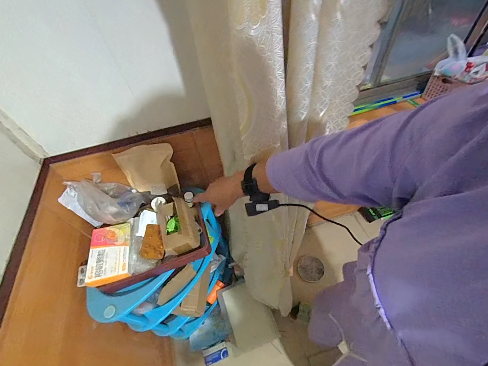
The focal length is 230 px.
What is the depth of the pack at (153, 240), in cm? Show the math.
Edges: (152, 224), (152, 259)
Real size: about 10.4 cm
Size in pixels = 259 - 224 = 35 px
Distance = focal length * real size / size in pixels = 230 * 10.4 / 35 = 68.3 cm
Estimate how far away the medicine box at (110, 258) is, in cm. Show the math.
Edges: (107, 226), (106, 284)
Real size: about 15.9 cm
Size in pixels = sqrt((107 - 106)^2 + (284 - 226)^2) = 58 px
Distance = focal length * real size / size in pixels = 230 * 15.9 / 58 = 63.1 cm
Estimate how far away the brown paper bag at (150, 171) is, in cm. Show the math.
Edges: (111, 154), (172, 154)
Real size: about 18.8 cm
Size in pixels = 172 - 111 = 61 px
Distance = focal length * real size / size in pixels = 230 * 18.8 / 61 = 70.9 cm
